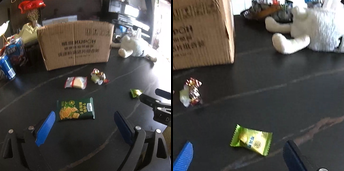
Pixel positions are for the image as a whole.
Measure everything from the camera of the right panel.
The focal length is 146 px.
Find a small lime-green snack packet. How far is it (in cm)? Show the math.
Position in the image: (250, 139)
Edge pixels: (233, 134), (270, 145)
Apparent size = √((270 − 233)² + (145 − 134)²) = 39 px
Real size ≈ 5.0 cm
Distance = focal length × real size ÷ apparent size = 146 × 5.0 ÷ 39 = 18.7 cm
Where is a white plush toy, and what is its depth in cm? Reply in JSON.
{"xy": [325, 31], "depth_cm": 25.6}
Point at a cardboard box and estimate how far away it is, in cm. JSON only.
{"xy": [179, 34], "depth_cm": 22.8}
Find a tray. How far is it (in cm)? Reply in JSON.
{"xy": [271, 7], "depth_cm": 37.4}
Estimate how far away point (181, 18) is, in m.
0.20
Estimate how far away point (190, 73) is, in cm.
28.8
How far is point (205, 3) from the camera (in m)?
0.19
